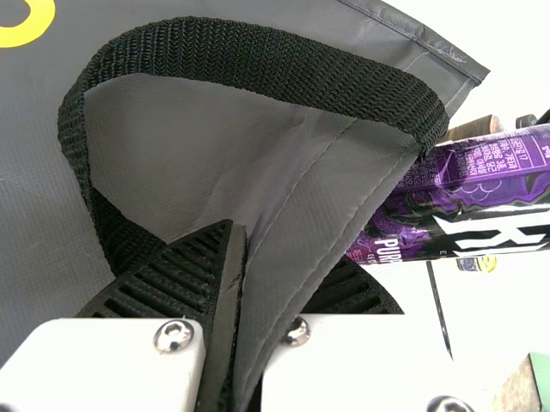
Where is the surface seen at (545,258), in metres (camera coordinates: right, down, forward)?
(0.568, 0.122, 0.698)

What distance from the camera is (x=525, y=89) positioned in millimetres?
667

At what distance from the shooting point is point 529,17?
65.7cm

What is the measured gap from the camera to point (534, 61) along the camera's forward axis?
65.3 cm

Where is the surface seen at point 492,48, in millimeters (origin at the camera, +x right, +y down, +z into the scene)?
(466, -327, 711)

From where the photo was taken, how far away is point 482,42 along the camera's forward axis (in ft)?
2.383

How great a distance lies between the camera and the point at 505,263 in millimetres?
714

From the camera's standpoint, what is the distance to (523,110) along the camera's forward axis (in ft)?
2.207

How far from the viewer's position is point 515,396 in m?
2.118

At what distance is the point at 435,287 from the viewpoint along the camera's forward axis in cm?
56.0

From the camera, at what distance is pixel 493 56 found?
0.710 m

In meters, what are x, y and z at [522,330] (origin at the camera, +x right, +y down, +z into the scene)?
(0.534, 0.279, 0.715)
